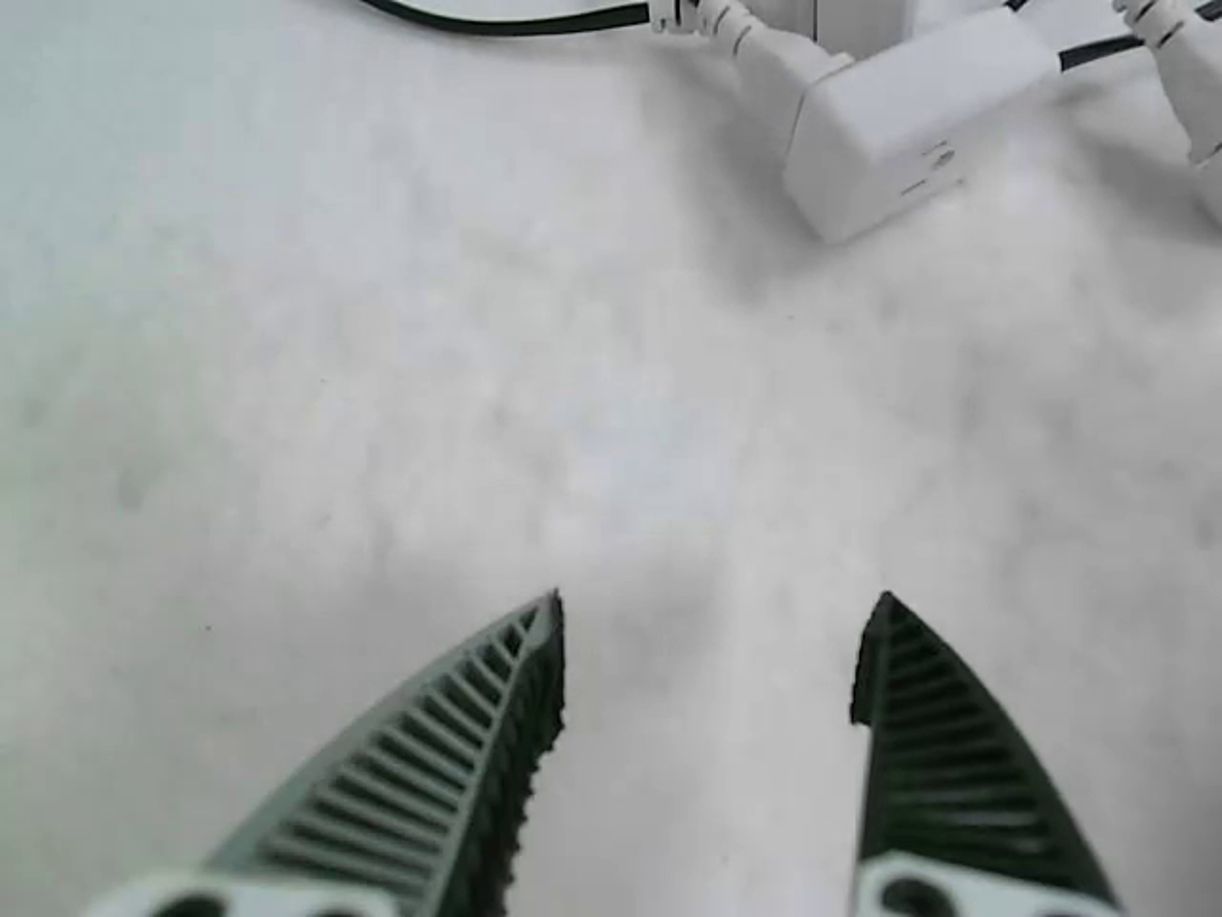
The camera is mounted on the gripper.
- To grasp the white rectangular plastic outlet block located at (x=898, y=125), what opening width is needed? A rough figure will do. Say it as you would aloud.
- Three centimetres
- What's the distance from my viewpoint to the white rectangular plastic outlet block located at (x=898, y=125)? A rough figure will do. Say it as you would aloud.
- Sixteen centimetres
